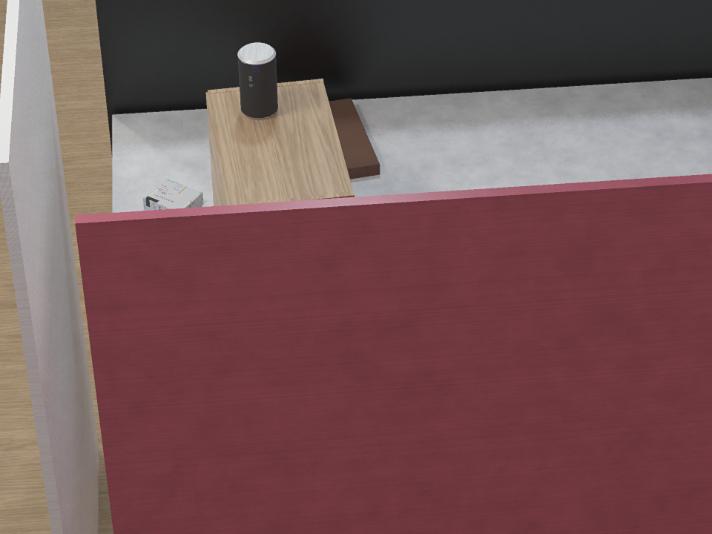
For this photo, is the spot at pixel (343, 108) or the can near (257, 81) closer to the camera?
1) the spot at pixel (343, 108)
2) the can near (257, 81)
2
Range to the box near (172, 196)?
1) 3.79 metres
2) 1.76 metres
3) 8.18 metres
4) 17.66 metres
1
What's the depth to the spot at pixel (393, 184)?
1) 6.92 metres
2) 3.86 metres
3) 2.16 metres
4) 1.20 metres
2
How far off is the spot at pixel (363, 165) from whoever took this picture?
1) 1.88 metres
2) 7.95 metres
3) 3.87 metres
4) 0.91 metres
3
Based on this photo, what's the distance between the can near (257, 81) and the box near (172, 196)?
1) 2.21 metres
2) 0.41 metres
3) 1.26 metres
4) 0.72 metres
2
Say the depth of the spot at pixel (328, 165).
1) 3.42 metres
2) 7.23 metres
3) 1.62 metres
4) 0.77 metres
1
